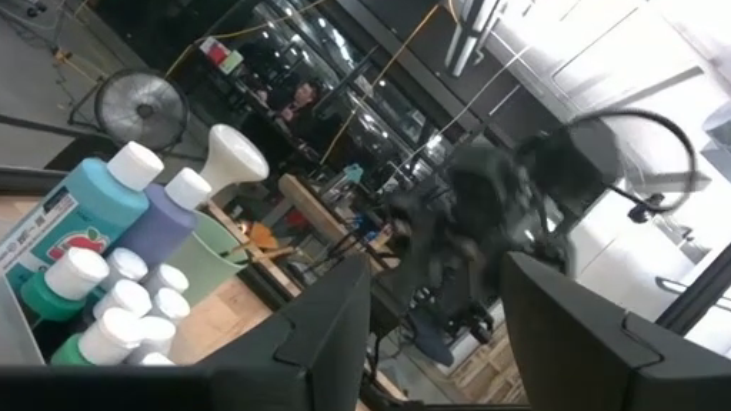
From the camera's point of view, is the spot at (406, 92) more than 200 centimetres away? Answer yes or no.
Yes.
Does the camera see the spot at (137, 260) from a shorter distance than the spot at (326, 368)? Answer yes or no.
No.
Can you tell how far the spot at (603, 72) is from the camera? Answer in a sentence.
I'd say 337 centimetres.
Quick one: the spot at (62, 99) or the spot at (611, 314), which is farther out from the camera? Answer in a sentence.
The spot at (62, 99) is farther.
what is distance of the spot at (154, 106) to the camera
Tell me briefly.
About 316 centimetres from the camera.
